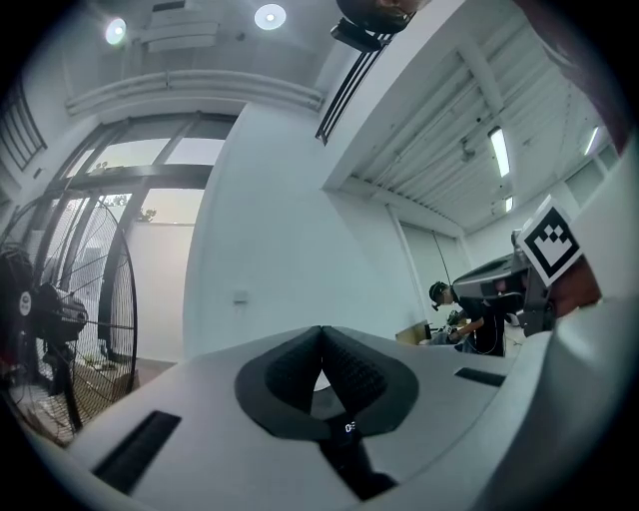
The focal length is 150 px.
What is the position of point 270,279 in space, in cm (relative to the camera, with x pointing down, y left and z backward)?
(20.7, 38.3, -111.6)

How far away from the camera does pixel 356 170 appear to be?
1.952 m

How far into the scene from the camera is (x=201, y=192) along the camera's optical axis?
1.493m

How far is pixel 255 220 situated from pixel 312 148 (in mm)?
1703

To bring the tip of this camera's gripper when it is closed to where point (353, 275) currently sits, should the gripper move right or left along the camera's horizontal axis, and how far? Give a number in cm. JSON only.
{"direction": "right", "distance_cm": 32.7}

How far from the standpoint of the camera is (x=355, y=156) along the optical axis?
1.408 meters

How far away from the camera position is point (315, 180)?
1824 millimetres

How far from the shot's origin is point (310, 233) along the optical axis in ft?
4.771

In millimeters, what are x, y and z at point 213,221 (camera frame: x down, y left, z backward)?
(-263, 882, -1087)

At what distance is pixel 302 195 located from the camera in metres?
1.617

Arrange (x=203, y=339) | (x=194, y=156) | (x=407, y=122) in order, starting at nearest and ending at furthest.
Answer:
(x=203, y=339) < (x=407, y=122) < (x=194, y=156)

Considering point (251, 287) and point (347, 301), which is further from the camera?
point (347, 301)

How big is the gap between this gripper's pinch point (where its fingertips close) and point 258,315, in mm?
1048

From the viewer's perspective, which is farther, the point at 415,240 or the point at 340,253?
the point at 415,240

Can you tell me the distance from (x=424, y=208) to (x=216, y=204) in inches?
149.37

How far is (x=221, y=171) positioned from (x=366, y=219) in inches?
71.59

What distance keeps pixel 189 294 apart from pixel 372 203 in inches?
95.66

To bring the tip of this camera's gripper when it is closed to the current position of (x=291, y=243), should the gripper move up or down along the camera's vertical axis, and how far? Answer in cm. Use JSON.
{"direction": "up", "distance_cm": 14.1}

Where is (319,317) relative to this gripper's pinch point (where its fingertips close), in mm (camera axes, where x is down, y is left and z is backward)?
(469, 11, -1051)

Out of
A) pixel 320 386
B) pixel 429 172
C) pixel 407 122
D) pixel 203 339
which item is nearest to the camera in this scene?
pixel 320 386

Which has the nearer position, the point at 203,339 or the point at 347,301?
the point at 203,339

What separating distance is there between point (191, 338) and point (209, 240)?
0.718 m

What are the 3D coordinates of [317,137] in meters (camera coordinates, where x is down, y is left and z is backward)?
(-2.100, 0.060, -2.361)

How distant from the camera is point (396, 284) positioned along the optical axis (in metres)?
1.724

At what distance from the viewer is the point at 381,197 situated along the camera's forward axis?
220.8cm

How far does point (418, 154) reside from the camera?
5.612ft

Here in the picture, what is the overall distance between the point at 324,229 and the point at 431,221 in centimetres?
298.1
